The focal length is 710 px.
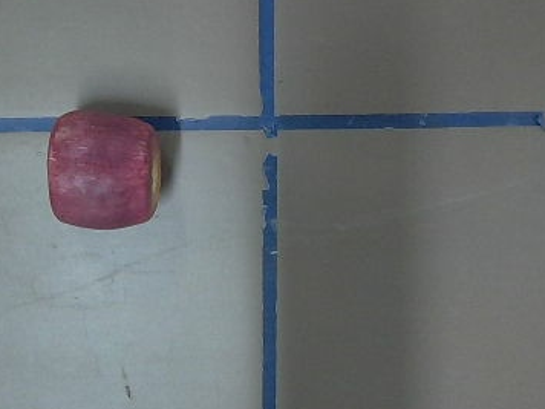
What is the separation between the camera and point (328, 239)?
1.657ft

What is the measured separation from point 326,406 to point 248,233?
0.463 ft

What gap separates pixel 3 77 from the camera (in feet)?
1.546

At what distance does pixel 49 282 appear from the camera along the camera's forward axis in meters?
0.500

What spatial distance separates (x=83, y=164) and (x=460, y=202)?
0.850ft

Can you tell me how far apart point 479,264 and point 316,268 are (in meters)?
0.115

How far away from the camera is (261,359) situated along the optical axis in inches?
20.42

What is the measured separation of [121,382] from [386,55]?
0.980 feet

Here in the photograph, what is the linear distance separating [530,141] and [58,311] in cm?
35.2

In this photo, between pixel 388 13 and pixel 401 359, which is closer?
pixel 388 13

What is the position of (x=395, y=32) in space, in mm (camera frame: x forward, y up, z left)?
(480, 116, -83)

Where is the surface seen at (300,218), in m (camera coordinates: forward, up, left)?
(0.501, -0.010, -0.020)

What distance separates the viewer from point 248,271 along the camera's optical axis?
1.661 feet

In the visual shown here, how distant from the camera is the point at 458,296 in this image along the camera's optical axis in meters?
0.518

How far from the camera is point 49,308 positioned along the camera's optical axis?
503mm

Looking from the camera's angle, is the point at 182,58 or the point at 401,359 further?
the point at 401,359

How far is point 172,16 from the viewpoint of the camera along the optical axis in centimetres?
47.0

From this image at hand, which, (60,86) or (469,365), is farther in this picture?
(469,365)

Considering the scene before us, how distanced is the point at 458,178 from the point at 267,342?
0.178 metres

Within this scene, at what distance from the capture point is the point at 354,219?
503mm

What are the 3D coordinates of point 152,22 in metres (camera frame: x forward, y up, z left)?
(0.470, 0.123, 0.081)
